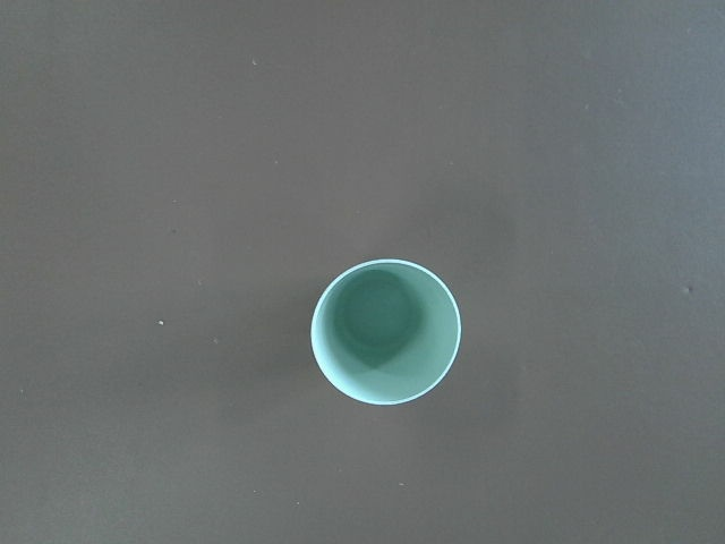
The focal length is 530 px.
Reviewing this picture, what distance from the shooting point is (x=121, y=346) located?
1.132 feet

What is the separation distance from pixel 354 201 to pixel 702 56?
0.836 ft

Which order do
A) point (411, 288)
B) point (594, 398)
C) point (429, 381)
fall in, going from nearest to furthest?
point (429, 381), point (411, 288), point (594, 398)

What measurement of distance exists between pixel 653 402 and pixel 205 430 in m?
0.30

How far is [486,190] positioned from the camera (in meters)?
0.35

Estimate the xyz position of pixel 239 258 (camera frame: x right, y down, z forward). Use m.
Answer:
(-0.081, -0.011, 0.345)

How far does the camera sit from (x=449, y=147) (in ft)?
1.14

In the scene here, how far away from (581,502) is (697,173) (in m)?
0.24

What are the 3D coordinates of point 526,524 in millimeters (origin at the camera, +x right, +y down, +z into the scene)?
(112, 171, 362)

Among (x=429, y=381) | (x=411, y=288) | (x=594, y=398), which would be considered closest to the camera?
(x=429, y=381)

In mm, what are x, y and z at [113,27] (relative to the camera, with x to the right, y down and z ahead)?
(-159, -158, 335)

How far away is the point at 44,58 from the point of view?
1.096 feet

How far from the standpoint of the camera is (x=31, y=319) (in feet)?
1.12

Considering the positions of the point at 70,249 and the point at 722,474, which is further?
the point at 722,474

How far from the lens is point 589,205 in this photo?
354 mm

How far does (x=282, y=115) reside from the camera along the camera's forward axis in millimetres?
342

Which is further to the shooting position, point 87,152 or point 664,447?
point 664,447

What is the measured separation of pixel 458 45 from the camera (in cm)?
34.5

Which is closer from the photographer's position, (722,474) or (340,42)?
(340,42)

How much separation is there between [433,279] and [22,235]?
10.48 inches

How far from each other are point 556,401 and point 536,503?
7.2 cm

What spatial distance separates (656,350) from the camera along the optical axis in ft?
1.18

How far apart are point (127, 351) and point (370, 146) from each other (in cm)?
20.9
